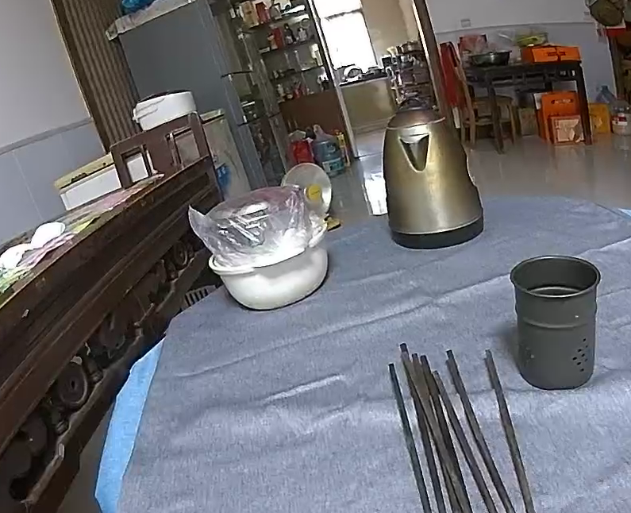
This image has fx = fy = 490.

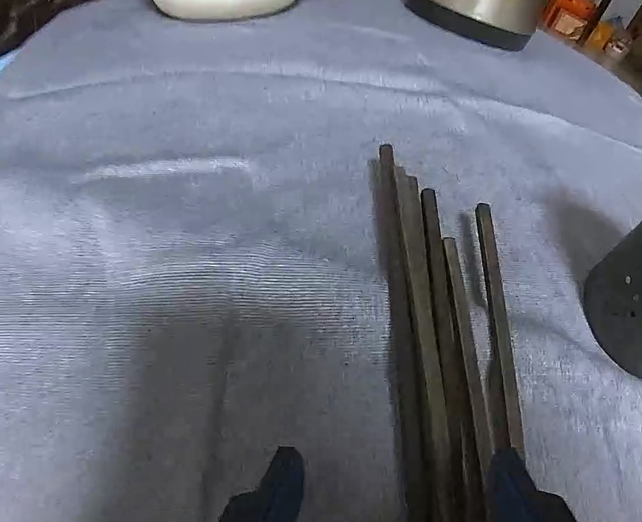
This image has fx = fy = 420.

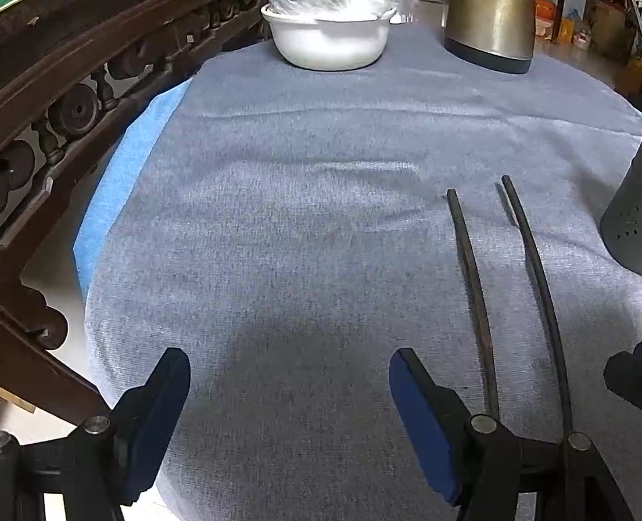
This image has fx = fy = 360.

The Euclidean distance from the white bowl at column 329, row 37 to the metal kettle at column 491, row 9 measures 26.3 cm.
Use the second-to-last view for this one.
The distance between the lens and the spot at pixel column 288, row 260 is 17.3 cm.
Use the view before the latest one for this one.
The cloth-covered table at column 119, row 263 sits 16.3 cm from the camera.
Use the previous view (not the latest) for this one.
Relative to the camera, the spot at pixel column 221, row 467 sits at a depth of 12.1 cm.
